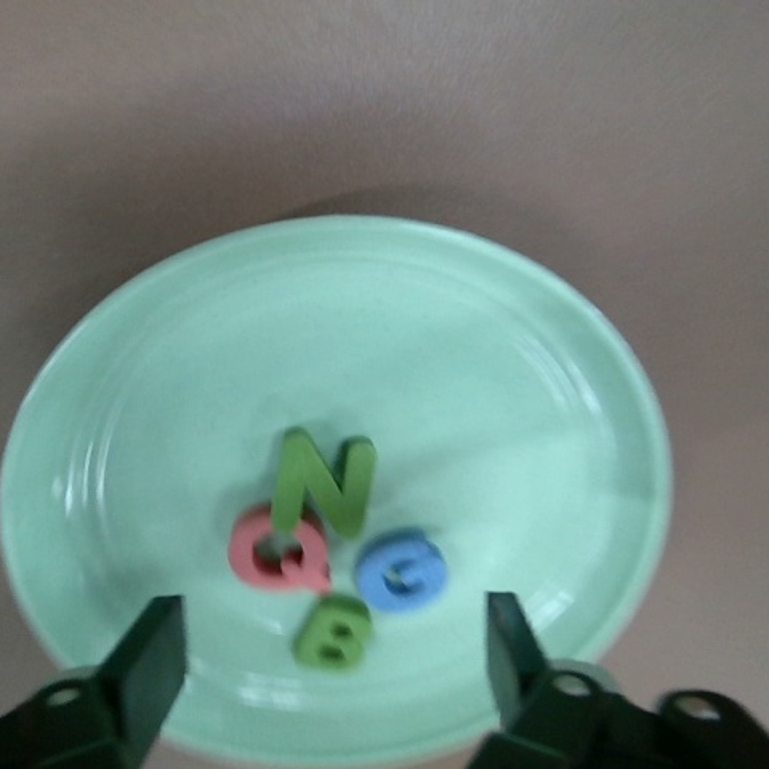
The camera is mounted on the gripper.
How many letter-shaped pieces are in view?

Four letter pieces

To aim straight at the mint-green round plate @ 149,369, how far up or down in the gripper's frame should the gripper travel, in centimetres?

up: 6.3 centimeters

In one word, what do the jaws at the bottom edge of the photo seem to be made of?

Plastic

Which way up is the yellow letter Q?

The Q is pinkish red, not yellow

